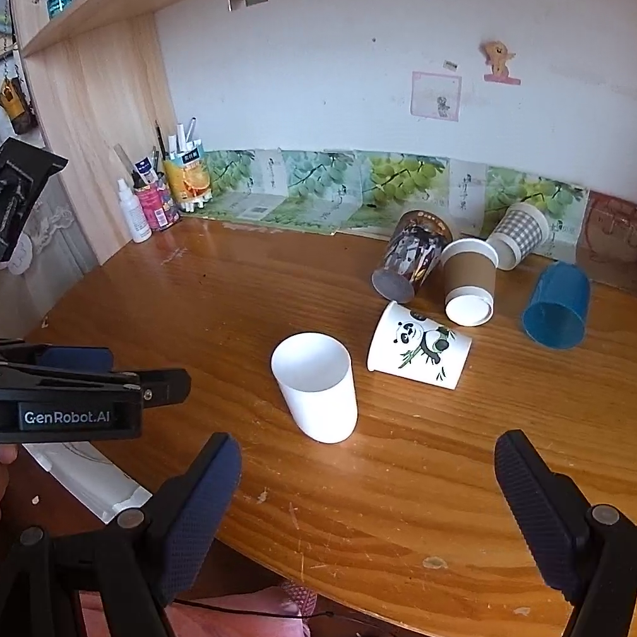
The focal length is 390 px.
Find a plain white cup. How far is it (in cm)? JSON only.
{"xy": [317, 387], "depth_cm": 30.0}
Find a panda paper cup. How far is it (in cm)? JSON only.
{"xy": [420, 353], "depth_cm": 34.8}
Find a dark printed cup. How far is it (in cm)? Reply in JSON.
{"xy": [410, 254], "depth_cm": 44.1}
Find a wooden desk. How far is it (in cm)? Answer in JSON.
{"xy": [426, 486], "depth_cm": 31.1}
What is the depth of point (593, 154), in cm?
43.6
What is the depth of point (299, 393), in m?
0.28
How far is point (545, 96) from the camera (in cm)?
41.3
